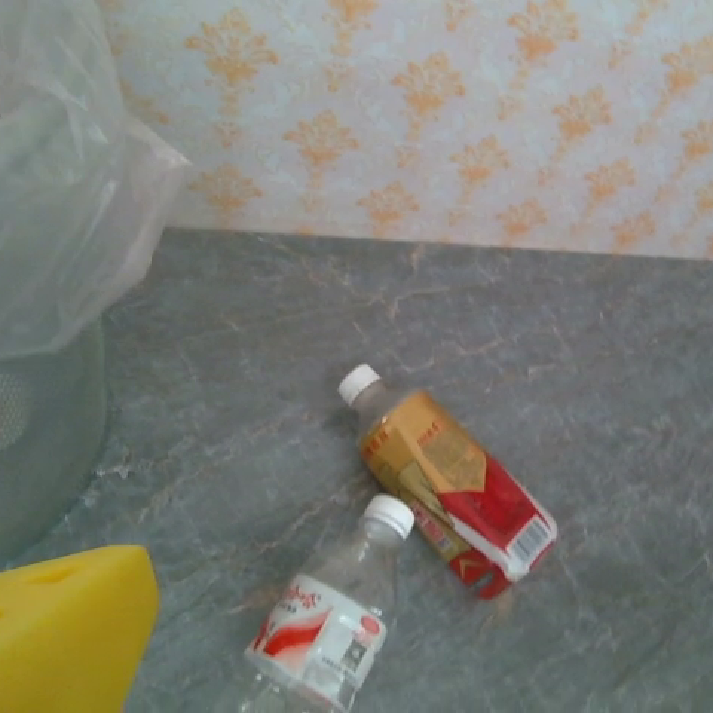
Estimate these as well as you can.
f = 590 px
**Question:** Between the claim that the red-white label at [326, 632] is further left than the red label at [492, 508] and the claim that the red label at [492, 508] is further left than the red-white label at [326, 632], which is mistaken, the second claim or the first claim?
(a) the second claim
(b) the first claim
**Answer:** (a)

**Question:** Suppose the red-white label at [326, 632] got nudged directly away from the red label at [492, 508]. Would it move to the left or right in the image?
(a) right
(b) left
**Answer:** (b)

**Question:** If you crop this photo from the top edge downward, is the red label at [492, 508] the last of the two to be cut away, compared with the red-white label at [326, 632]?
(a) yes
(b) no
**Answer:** (b)

